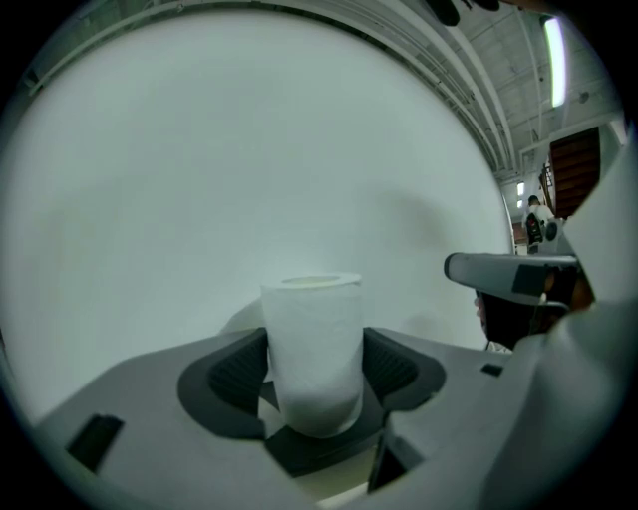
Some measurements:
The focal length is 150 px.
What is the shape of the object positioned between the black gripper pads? The object is cylindrical.
Given 30 centimeters, is pixel (379, 187) nearer the camera than that? yep
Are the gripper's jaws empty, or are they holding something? Holding something
Please tell me the depth of pixel (408, 289) as seen from the camera. I need it in cm. A rough figure will do. around 20 centimeters
Is it the toilet paper roll @ (313, 348) or pixel (230, 223) that's closer to the camera? the toilet paper roll @ (313, 348)
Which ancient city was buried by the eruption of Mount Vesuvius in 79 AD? Pompeii
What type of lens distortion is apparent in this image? Wide-angle fisheye distortion
How far does the toilet paper roll @ (313, 348) sit from pixel (187, 271)? I need it in cm. A rough figure will do. around 12 centimeters
